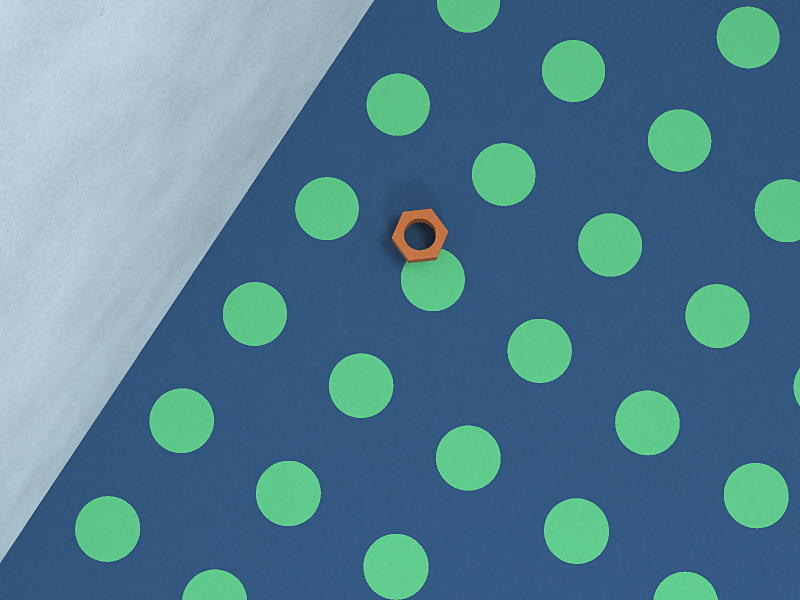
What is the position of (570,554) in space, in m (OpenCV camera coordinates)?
(0.044, 0.066, 0.387)

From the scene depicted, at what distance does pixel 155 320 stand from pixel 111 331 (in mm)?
40

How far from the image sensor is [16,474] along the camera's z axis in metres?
0.343

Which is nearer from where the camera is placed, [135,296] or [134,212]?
[134,212]

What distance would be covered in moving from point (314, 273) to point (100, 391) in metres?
0.064

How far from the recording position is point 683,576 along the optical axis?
0.386m

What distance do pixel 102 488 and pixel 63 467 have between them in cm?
1.2

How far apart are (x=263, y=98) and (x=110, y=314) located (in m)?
0.062

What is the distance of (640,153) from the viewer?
39.7cm

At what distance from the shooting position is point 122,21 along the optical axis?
22.6 cm

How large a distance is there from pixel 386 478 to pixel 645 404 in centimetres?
7.1

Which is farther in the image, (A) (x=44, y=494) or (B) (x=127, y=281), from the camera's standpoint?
(A) (x=44, y=494)

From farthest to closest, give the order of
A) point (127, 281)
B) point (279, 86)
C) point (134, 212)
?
point (279, 86), point (127, 281), point (134, 212)

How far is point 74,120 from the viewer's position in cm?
23.3

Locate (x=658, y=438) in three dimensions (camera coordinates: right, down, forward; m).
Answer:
(0.068, 0.036, 0.390)

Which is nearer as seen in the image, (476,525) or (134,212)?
(134,212)

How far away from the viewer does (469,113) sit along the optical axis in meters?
0.398

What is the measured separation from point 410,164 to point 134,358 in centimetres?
8.9

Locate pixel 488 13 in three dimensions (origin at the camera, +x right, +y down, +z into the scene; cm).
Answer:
(2.4, -7.7, 40.0)

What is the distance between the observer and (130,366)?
391 millimetres

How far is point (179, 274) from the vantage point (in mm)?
379

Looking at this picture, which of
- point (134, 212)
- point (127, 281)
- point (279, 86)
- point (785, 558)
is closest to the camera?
point (134, 212)

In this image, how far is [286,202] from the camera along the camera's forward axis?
396 mm
